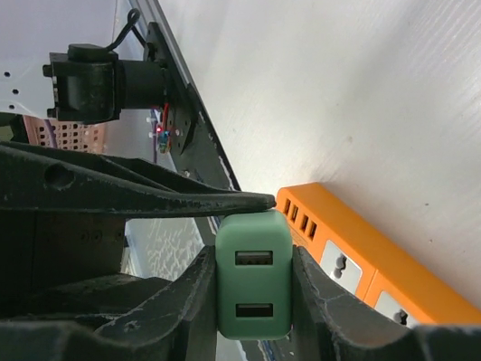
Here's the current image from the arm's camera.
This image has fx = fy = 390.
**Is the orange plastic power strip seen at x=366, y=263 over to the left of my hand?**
no

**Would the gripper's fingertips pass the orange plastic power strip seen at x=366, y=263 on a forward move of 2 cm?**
no

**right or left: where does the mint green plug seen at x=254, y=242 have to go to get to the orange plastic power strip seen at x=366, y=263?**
right

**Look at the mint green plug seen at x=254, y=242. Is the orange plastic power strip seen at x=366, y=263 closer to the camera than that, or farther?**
farther

